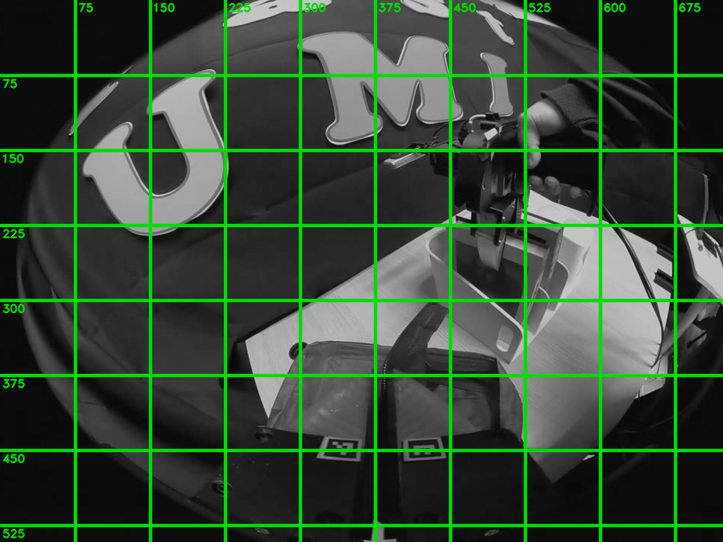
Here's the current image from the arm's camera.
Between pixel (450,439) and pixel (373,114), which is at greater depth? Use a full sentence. For pixel (450,439) versus pixel (373,114), the deeper object is pixel (373,114).
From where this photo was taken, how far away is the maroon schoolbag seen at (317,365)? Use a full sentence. The camera sees the maroon schoolbag seen at (317,365) at a depth of 35.4 centimetres.
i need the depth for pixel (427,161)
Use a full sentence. In camera coordinates, pixel (427,161) has a depth of 50.6 centimetres.
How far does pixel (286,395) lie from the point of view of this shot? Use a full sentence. Pixel (286,395) lies at roughly 31.6 centimetres from the camera.
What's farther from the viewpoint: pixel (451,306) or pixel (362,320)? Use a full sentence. Of pixel (451,306) and pixel (362,320), the more remote from the camera is pixel (362,320).
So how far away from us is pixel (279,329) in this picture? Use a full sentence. The distance from the camera to pixel (279,329) is 59.0 centimetres.
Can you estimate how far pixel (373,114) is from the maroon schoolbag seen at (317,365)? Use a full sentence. The vector from the maroon schoolbag seen at (317,365) to pixel (373,114) has a length of 51.4 centimetres.
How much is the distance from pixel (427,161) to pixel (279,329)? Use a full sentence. The segment joining pixel (427,161) and pixel (279,329) has a length of 61.2 centimetres.
